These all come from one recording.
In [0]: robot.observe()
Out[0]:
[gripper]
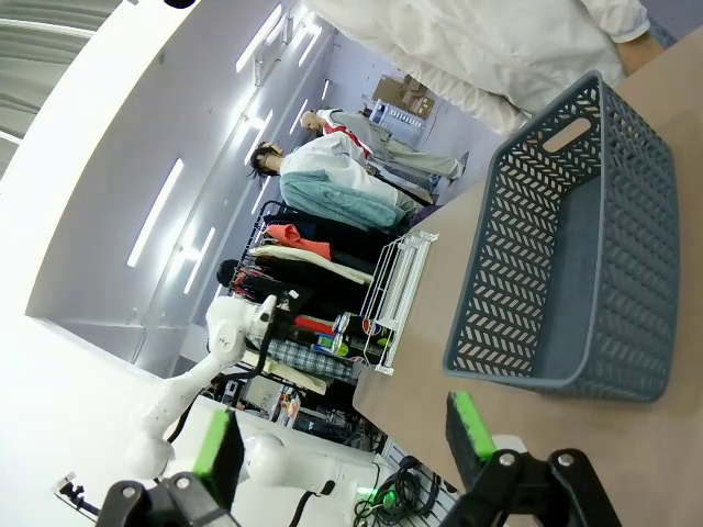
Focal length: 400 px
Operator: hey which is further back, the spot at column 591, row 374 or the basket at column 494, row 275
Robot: basket at column 494, row 275
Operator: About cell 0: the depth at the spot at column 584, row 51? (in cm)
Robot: 47.5
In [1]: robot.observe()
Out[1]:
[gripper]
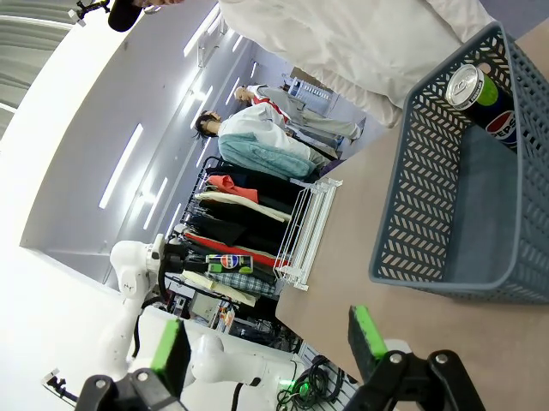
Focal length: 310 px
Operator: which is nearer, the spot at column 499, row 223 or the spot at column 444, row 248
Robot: spot at column 499, row 223
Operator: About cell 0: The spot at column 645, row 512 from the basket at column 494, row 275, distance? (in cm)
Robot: 33.3
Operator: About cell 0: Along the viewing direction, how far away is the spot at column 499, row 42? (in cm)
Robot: 52.2
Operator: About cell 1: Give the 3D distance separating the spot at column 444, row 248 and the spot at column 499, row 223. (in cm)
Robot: 10.5
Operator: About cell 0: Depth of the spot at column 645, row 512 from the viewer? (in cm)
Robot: 22.5
